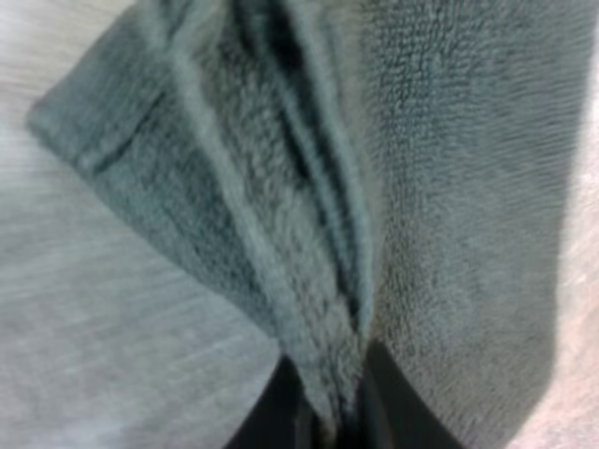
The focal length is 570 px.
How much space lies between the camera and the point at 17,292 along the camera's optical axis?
0.379 ft

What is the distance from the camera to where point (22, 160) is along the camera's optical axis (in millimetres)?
112

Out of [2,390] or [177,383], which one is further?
[177,383]

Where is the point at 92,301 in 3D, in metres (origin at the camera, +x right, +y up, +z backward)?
(-0.047, -0.015, -0.124)

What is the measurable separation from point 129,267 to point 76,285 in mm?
12

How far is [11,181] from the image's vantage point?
0.11 metres

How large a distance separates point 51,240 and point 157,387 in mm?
42

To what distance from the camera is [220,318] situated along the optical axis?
142 millimetres

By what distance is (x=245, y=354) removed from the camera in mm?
147

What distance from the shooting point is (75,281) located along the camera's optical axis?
0.12m

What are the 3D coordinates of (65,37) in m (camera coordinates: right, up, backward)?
(-0.049, 0.039, -0.113)

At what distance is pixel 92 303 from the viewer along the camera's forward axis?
0.12 m

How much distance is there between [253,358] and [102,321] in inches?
1.56

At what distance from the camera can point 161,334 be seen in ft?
0.44

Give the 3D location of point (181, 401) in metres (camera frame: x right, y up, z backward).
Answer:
(-0.032, -0.041, -0.139)

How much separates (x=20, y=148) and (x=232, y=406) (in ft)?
0.26

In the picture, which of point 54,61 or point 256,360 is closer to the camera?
point 54,61

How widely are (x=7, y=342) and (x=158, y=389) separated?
0.04 m

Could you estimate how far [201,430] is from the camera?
14.3 centimetres
